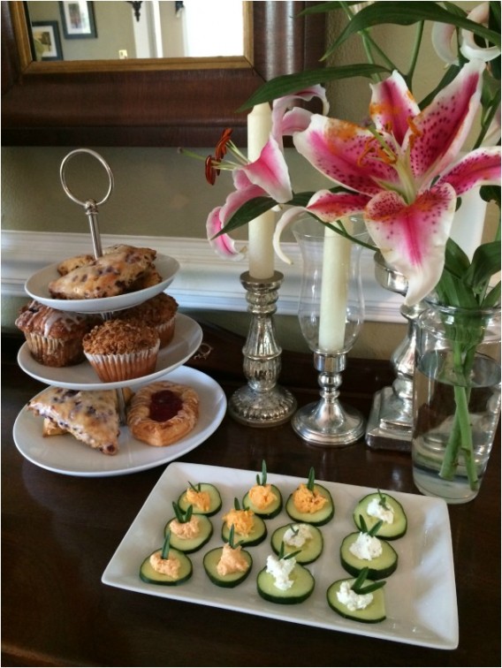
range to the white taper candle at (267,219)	102 centimetres
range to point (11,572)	88 centimetres
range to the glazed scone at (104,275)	98 centimetres
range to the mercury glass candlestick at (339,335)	101 centimetres
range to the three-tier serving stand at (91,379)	103 centimetres
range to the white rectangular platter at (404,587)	85 centimetres
